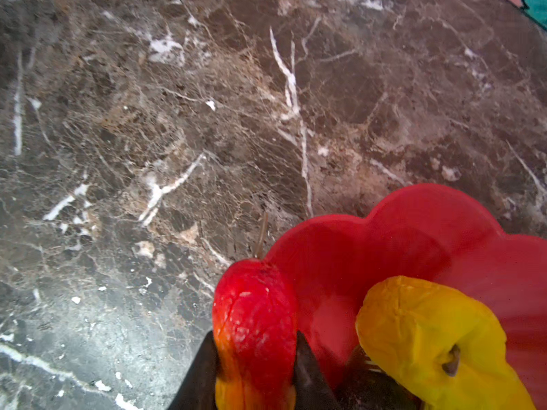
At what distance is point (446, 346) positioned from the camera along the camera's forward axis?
124 mm

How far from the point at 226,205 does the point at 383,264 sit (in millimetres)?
123

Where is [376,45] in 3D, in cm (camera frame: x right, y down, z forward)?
(9.2, -13.5, 22.1)

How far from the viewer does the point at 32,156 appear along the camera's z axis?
0.544ft

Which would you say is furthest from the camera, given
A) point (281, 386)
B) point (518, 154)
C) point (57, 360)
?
point (518, 154)

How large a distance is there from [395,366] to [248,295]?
0.10 meters

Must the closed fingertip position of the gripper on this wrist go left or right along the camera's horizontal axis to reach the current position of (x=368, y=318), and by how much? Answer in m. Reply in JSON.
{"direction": "right", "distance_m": 0.070}

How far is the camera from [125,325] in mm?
158

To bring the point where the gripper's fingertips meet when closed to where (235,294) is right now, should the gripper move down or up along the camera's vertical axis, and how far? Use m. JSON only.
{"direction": "up", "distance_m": 0.023}

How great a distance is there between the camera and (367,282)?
0.18 m

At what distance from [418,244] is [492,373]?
0.234 feet

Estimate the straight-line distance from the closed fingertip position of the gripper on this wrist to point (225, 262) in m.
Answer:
0.09

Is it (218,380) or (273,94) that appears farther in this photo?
(273,94)

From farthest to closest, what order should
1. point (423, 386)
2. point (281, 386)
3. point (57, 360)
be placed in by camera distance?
point (57, 360)
point (423, 386)
point (281, 386)

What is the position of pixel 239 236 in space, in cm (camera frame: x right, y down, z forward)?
(-2.7, 2.3, 17.9)

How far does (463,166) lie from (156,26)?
289 millimetres

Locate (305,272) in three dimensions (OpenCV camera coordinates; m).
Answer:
(0.020, 0.042, 0.157)

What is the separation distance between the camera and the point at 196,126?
187 millimetres

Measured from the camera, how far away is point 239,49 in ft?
0.66

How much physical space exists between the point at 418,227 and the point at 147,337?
0.667 feet

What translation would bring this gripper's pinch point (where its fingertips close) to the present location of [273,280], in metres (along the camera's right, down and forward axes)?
(0.009, -0.026, -0.010)

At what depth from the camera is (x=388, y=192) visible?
0.663 feet

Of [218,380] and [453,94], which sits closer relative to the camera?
[218,380]

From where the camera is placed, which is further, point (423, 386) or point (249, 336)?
point (423, 386)

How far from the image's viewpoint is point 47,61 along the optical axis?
0.18 m

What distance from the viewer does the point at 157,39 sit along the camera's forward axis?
0.19 meters

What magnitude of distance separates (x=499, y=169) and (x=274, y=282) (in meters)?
0.24
